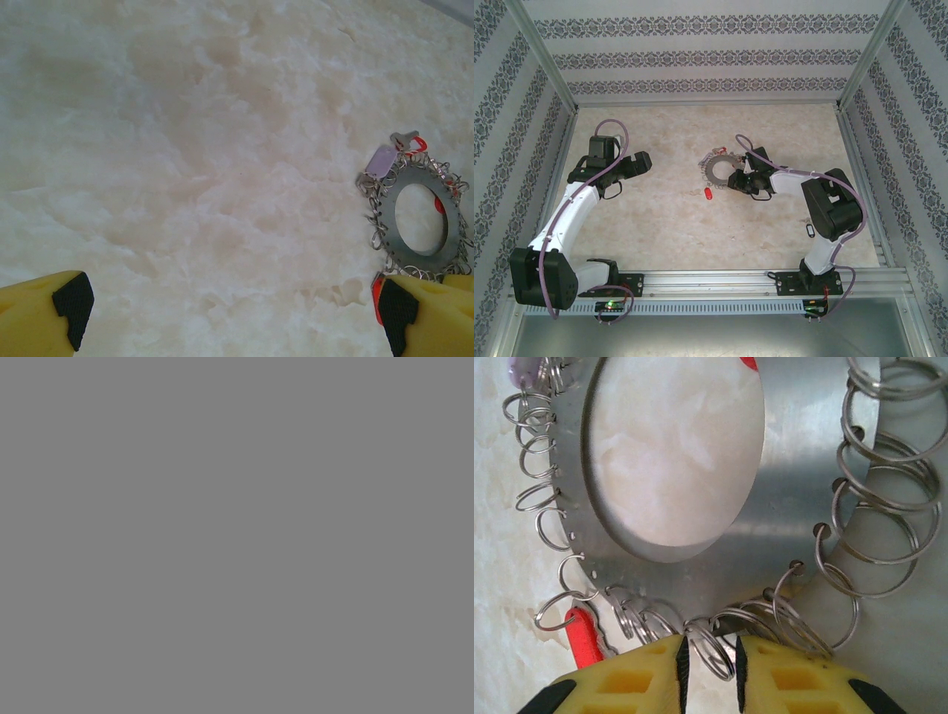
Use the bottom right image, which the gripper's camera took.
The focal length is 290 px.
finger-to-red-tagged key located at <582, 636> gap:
8.4 centimeters.
